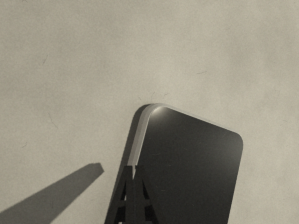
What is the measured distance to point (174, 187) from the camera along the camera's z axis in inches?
4.93

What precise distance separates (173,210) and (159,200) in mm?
11

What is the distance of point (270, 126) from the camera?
0.178 m

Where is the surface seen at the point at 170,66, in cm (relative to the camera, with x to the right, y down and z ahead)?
(1.2, -2.7, 13.4)

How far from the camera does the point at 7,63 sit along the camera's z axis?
94 millimetres

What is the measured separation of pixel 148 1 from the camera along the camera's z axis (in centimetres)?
12.6

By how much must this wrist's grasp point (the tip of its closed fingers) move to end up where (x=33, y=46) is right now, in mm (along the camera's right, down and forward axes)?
(-44, -54, -3)

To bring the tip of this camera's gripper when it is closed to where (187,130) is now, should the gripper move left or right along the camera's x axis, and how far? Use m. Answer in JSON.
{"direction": "right", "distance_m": 0.028}

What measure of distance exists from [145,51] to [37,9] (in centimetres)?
5.5

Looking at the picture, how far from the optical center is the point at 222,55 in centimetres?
15.3

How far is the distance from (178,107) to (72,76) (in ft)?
0.205

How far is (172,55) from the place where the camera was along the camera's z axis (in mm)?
134

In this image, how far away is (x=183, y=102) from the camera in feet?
0.454

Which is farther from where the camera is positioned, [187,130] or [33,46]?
[187,130]

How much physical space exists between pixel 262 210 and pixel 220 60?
113 mm

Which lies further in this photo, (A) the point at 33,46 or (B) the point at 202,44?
(B) the point at 202,44

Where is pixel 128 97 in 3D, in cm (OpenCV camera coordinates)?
(-1.1, -0.8, 12.1)

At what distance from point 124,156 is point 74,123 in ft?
0.101

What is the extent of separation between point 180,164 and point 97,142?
0.047 metres

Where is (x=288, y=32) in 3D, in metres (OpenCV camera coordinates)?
(0.110, -0.063, 0.188)

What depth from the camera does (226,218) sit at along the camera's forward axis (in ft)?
0.473

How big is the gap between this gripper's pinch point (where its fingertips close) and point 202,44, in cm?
9.0

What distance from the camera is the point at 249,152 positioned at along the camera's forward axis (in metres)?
0.166
